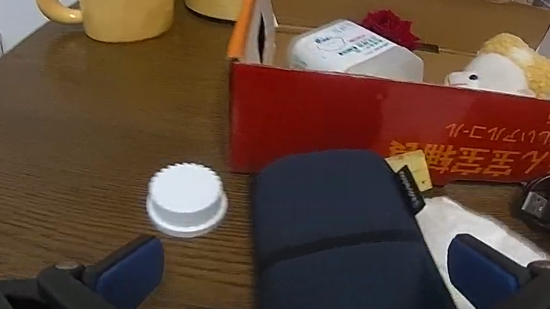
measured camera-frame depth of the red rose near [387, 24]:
15.8 inches
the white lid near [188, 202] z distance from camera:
8.2 inches
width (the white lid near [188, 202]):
1.6 inches
